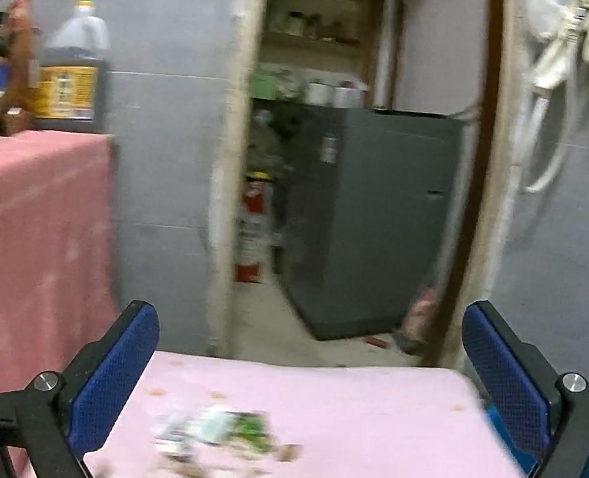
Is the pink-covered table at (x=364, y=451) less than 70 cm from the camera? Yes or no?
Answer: Yes
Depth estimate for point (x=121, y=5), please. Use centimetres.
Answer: 51.7 cm
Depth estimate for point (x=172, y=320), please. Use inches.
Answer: 29.9 in
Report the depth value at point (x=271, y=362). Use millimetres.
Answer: 1186 mm
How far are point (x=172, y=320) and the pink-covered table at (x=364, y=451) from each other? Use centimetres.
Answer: 56.8 cm
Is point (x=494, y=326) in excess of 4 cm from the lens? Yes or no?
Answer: Yes
